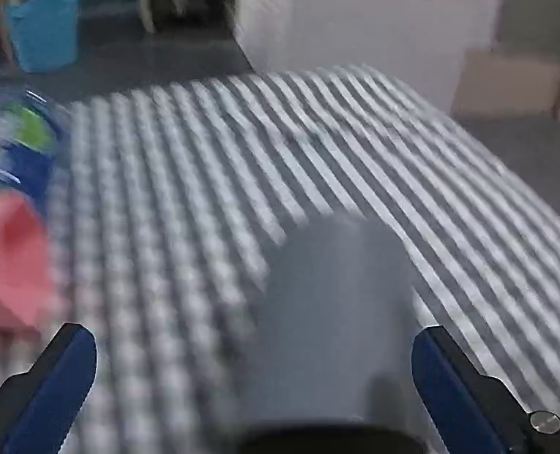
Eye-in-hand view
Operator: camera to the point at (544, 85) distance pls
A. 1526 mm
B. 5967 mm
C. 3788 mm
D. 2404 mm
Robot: A
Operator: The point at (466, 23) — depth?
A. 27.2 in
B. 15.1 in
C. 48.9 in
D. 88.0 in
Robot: C
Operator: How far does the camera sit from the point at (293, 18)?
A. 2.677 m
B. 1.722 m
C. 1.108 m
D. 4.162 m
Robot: C
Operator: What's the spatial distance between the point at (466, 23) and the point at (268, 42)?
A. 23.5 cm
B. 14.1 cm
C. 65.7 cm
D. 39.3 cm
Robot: C
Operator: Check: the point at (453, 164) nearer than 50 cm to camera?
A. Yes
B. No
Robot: A
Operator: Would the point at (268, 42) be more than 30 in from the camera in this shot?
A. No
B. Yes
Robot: B
